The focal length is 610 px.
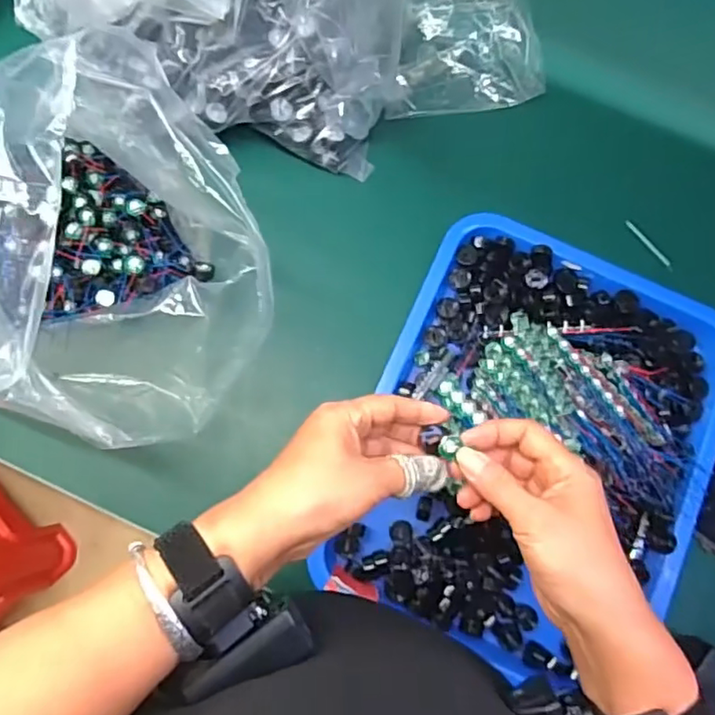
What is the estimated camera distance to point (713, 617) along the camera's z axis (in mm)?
580

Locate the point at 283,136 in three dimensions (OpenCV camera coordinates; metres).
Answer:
(-0.072, -0.216, 0.580)

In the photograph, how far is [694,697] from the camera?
1.068 feet

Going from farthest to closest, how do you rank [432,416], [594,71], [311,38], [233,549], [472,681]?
[594,71] > [311,38] > [432,416] > [472,681] > [233,549]

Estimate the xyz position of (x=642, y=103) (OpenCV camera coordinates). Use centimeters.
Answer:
(39.9, -35.8, 84.8)

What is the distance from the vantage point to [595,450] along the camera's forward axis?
51.1cm

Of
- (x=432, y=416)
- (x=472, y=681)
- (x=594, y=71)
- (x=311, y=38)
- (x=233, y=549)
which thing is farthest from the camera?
(x=594, y=71)

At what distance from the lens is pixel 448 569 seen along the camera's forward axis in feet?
1.806

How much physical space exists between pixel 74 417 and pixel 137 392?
8.8cm

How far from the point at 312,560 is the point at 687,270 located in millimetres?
512

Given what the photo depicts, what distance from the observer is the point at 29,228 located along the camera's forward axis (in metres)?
0.387

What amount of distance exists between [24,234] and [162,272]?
0.161 metres

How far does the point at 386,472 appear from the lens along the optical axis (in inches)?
14.05

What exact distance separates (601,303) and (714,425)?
14.8 cm

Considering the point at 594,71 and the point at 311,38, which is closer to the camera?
the point at 311,38

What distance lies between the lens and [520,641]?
0.551 m

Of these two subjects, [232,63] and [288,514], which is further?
[232,63]

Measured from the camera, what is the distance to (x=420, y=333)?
569 mm

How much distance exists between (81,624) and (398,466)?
0.182 meters

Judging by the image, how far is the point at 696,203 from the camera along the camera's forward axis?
658 mm

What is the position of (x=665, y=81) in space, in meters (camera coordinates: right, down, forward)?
(0.410, -0.370, 0.807)

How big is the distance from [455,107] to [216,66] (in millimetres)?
254

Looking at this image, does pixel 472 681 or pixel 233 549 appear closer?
pixel 233 549
